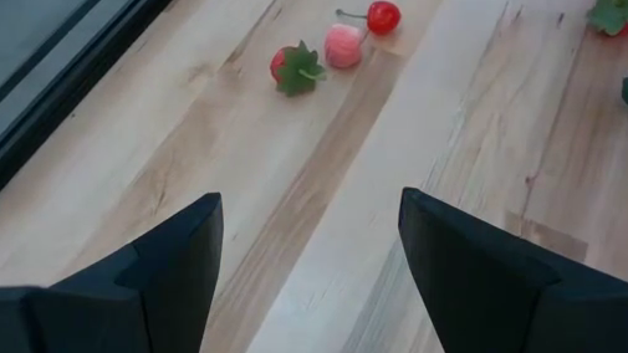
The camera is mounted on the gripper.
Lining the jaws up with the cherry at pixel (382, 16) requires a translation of 7.1 cm right and 3.9 cm up.
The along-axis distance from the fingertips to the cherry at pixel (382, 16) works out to 21.2 cm.
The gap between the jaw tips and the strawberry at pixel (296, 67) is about 18.2 cm.
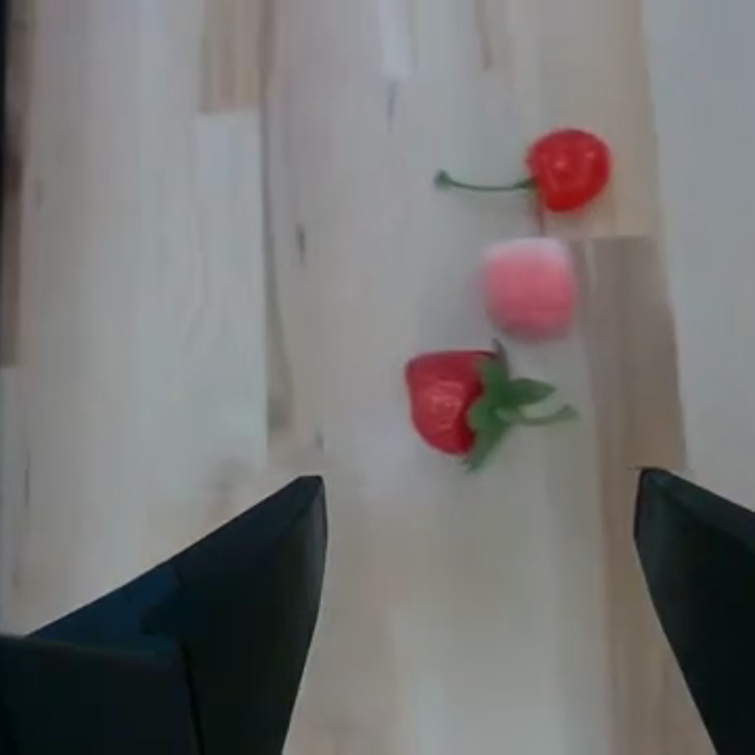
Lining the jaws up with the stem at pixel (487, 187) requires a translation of 1.4 cm right and 4.0 cm up.
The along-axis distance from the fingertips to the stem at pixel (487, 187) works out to 13.7 cm.
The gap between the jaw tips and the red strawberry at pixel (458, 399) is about 8.0 cm.
